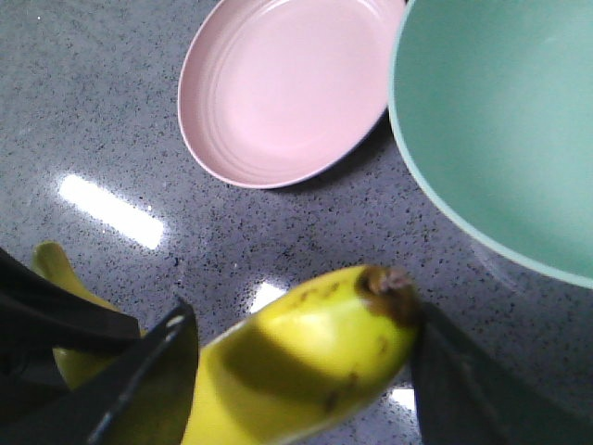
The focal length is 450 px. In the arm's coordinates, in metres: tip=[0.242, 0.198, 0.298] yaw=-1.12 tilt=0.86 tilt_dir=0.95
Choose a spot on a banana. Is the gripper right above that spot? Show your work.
Banana: pixel (308, 361)
Going straight down, the gripper lands at: (302, 336)
Offset right in the picture ~ 0.005 m
Offset up in the picture ~ -0.007 m
Picture right, in the arm's axes = (cos(yaw), sin(yaw)) = (cos(-1.12), sin(-1.12)) = (0.436, -0.900)
Picture up, in the arm's axes = (-sin(yaw), cos(yaw)) = (0.900, 0.436)
Move = offset right * picture right + offset up * picture up = 0.005 * (0.436, -0.900) + (-0.007) * (0.900, 0.436) = (-0.004, -0.008) m
Goal = tip + move = (0.242, 0.198) + (-0.004, -0.008) = (0.238, 0.190) m
Distance to move = sqrt((-0.004)**2 + (-0.008)**2) = 0.009 m
Lined up (within 0.02 m)? 0.009 < 0.02, so yes
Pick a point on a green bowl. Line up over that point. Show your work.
Green bowl: pixel (491, 106)
Going straight down, the gripper lands at: (302, 336)
Offset right in the picture ~ 0.050 m
Offset up in the picture ~ 0.130 m
Picture right, in the arm's axes = (cos(yaw), sin(yaw)) = (cos(-1.12), sin(-1.12)) = (0.436, -0.900)
Picture up, in the arm's axes = (-sin(yaw), cos(yaw)) = (0.900, 0.436)
Move = offset right * picture right + offset up * picture up = 0.050 * (0.436, -0.900) + 0.130 * (0.900, 0.436) = (0.139, 0.012) m
Goal = tip + move = (0.242, 0.198) + (0.139, 0.012) = (0.381, 0.210) m
Distance to move = sqrt(0.139**2 + 0.012**2) = 0.140 m
Lined up before the move (within 0.02 m)? 0.140 >= 0.02, so no
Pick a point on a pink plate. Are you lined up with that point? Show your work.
Pink plate: pixel (284, 79)
Going straight down, the gripper lands at: (302, 336)
Offset right in the picture ~ -0.093 m
Offset up in the picture ~ 0.216 m
Picture right, in the arm's axes = (cos(yaw), sin(yaw)) = (cos(-1.12), sin(-1.12)) = (0.436, -0.900)
Picture up, in the arm's axes = (-sin(yaw), cos(yaw)) = (0.900, 0.436)
Move = offset right * picture right + offset up * picture up = -0.093 * (0.436, -0.900) + 0.216 * (0.900, 0.436) = (0.154, 0.178) m
Goal = tip + move = (0.242, 0.198) + (0.154, 0.178) = (0.396, 0.376) m
Distance to move = sqrt(0.154**2 + 0.178**2) = 0.235 m
Lined up (within 0.02 m)? 0.235 >= 0.02, so no
